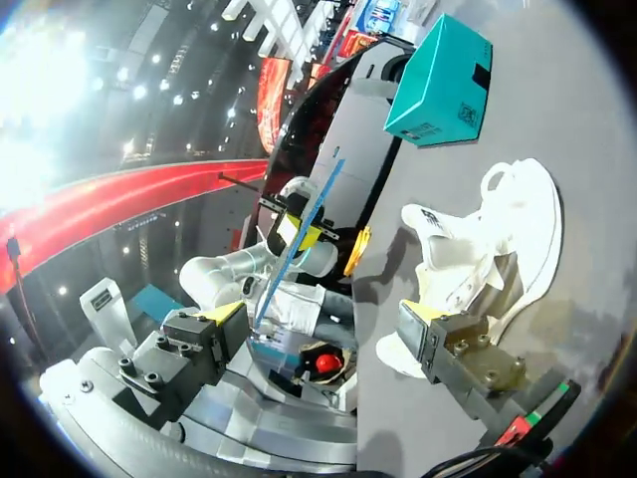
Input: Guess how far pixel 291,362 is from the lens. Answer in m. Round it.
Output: 1.90 m
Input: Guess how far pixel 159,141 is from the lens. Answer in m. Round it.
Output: 3.50 m
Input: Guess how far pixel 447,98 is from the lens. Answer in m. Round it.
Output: 0.29 m
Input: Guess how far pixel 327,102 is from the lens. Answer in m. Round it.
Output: 2.36 m
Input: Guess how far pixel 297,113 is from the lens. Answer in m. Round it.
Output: 2.40 m
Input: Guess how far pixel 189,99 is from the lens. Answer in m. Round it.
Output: 3.65 m
